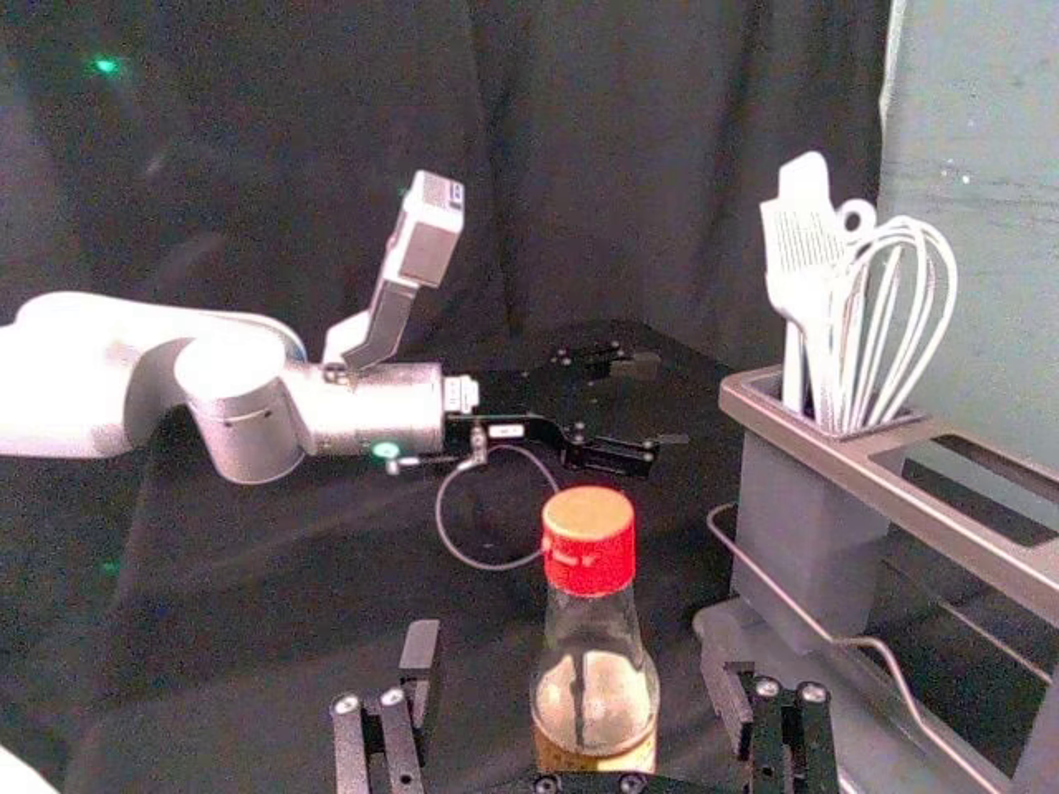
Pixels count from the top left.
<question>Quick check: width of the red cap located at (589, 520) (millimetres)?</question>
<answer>I'd estimate 28 millimetres.</answer>
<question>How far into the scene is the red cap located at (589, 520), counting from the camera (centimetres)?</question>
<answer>20.2 centimetres.</answer>
